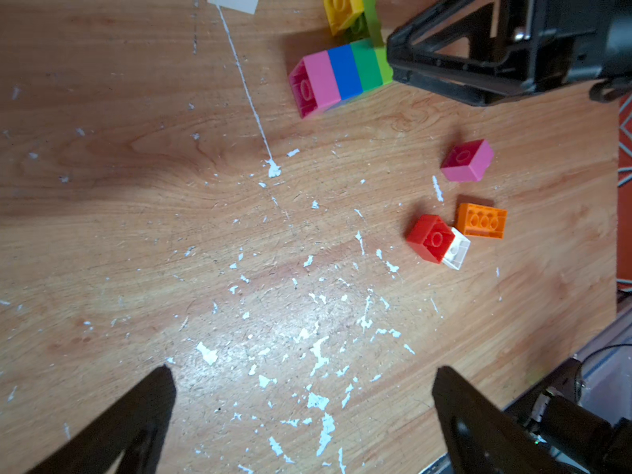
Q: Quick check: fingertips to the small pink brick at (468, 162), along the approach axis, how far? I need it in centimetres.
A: The forward distance from the fingertips along the gripper's pointing direction to the small pink brick at (468, 162) is 18 cm.
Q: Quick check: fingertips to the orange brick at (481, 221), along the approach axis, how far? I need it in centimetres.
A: The forward distance from the fingertips along the gripper's pointing direction to the orange brick at (481, 221) is 19 cm.
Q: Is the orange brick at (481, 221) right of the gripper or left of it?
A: The side of the gripper that the orange brick at (481, 221) is on is the right.
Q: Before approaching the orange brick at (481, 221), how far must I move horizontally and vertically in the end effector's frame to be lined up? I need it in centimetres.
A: The in-plane displacement from the gripper axis to the orange brick at (481, 221) amounts to 19 cm to the right and 3 cm down.
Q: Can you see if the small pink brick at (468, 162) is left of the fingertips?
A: No
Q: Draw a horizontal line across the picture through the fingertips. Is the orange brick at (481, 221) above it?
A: Yes.
